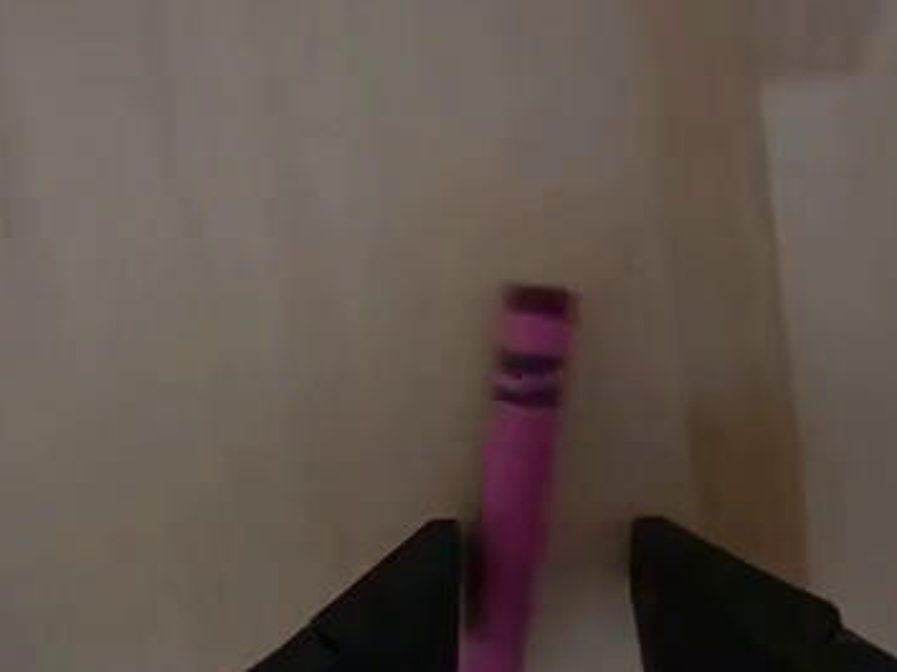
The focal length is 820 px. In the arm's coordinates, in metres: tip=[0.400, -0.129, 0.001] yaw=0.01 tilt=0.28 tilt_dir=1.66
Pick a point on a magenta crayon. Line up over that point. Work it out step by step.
Magenta crayon: pixel (520, 526)
Where the gripper would land: (562, 560)
Error right in the image ≈ -0.005 m
Error up in the image ≈ 0.006 m
Image right, in the arm's axes = (cos(yaw), sin(yaw)) = (cos(0.01), sin(0.01)) = (1.000, 0.010)
Image up, in the arm's axes = (-sin(yaw), cos(yaw)) = (-0.010, 1.000)
Move = error right * image right + error up * image up = -0.005 * (1.000, 0.010) + 0.006 * (-0.010, 1.000) = (-0.005, 0.006) m
New position = tip + move = (0.400, -0.129) + (-0.005, 0.006) = (0.395, -0.123) m
Length of the move = sqrt((-0.005)^2 + 0.006^2) = 0.008 m
Lined up before the move (within 0.02 m)? 0.008 < 0.02, so yes
